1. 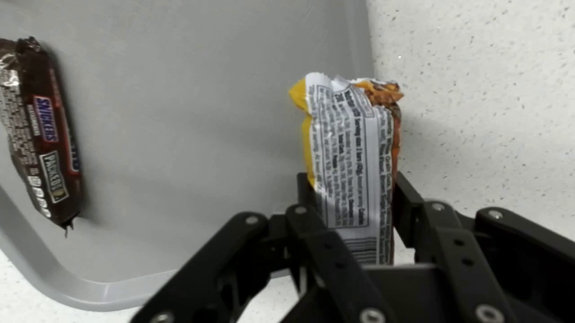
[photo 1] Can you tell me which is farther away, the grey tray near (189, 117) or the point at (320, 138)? I'd go with the grey tray near (189, 117).
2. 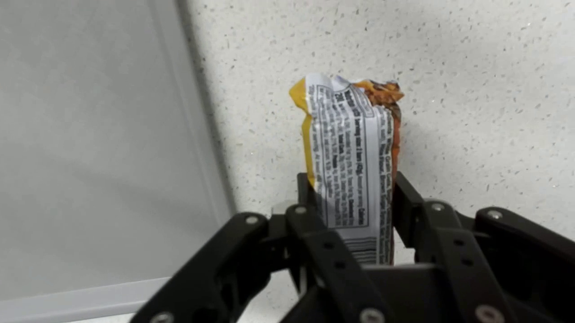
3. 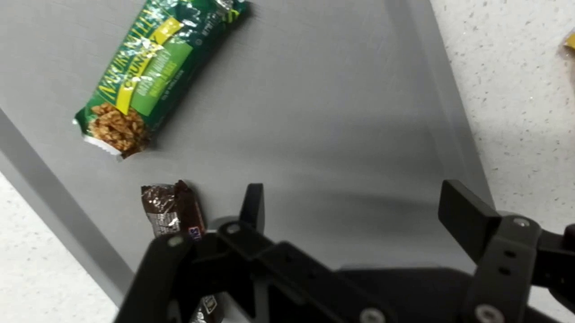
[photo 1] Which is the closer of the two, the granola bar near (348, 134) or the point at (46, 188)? Looks like the granola bar near (348, 134).
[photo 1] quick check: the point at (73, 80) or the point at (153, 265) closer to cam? The closer one is the point at (73, 80).
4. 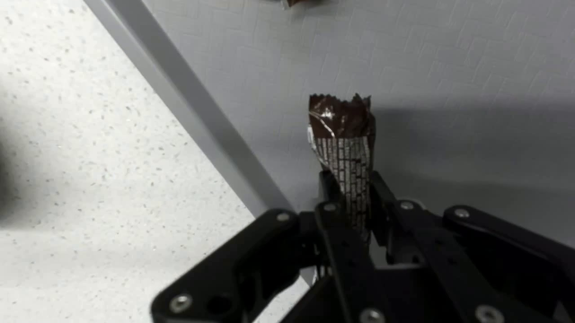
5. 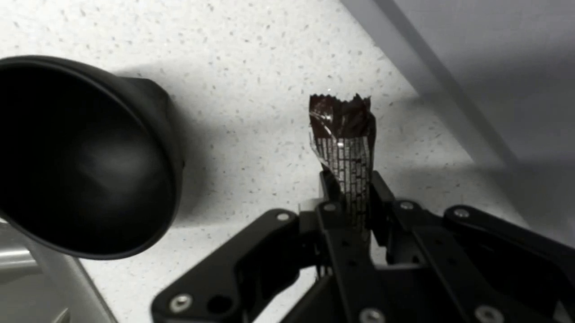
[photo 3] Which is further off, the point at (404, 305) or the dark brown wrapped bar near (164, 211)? Looks like the dark brown wrapped bar near (164, 211).
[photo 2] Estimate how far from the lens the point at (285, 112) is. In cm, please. It's 23 cm away.
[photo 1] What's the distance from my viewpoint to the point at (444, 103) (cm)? 24 cm or so.
